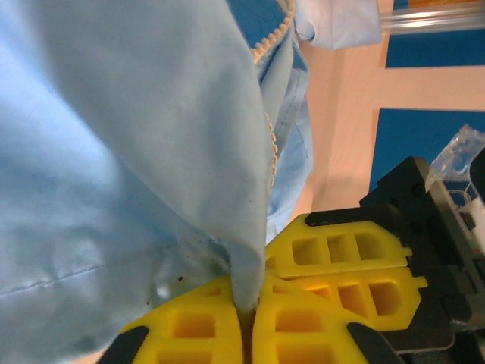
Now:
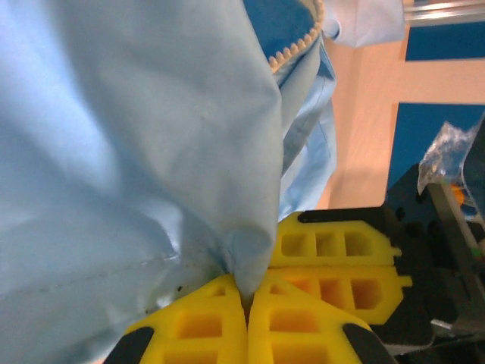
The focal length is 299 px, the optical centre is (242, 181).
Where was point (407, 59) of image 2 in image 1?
[387, 66]
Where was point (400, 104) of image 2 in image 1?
[381, 110]
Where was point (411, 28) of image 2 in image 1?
[391, 36]
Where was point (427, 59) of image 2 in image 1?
[406, 66]
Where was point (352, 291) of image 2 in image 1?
moved
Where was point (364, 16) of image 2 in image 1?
[340, 19]
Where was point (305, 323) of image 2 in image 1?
on the gripper
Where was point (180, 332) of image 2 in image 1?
on the gripper
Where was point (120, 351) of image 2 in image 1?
on the gripper
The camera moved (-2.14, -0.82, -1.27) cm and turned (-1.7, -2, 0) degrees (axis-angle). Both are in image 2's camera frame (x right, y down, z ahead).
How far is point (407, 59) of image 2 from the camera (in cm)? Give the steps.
In image 1: (387, 66)
Lens distortion: small
With the camera's turn undone = (387, 66) rotated by (1.7, 2, 0) degrees = (402, 54)
Disparity in x = 402 − 407 = -5 px, too small to triangulate
Depth by eye ≈ 77.0 cm
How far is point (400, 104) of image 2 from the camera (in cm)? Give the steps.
In image 1: (381, 110)
Lens distortion: small
With the camera's turn undone = (381, 110) rotated by (1.7, 2, 0) degrees = (395, 99)
Disparity in x = 395 − 400 = -5 px, too small to triangulate
Depth by eye ≈ 76.0 cm
